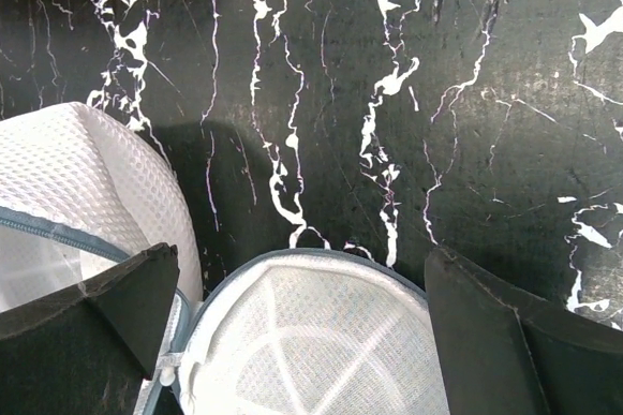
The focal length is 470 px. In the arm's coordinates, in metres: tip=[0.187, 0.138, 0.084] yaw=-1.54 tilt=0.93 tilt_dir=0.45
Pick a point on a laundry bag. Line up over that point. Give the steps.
Laundry bag: pixel (13, 206)
Going straight down, the gripper lands at: (381, 229)
Error right in the picture ≈ -0.100 m
Error up in the picture ≈ 0.015 m
Picture right, in the arm's axes = (cos(yaw), sin(yaw)) = (cos(-1.54), sin(-1.54)) = (0.031, -1.000)
Picture up, in the arm's axes = (-sin(yaw), cos(yaw)) = (1.000, 0.031)
Move = error right × picture right + error up × picture up = -0.100 × (0.031, -1.000) + 0.015 × (1.000, 0.031) = (0.012, 0.100) m
Target = tip + move = (0.187, 0.138) + (0.012, 0.100) = (0.199, 0.238) m
Distance to move = √(0.012² + 0.100²) = 0.101 m
Lined up before the move (within 0.02 m)? 0.101 ≥ 0.02, so no
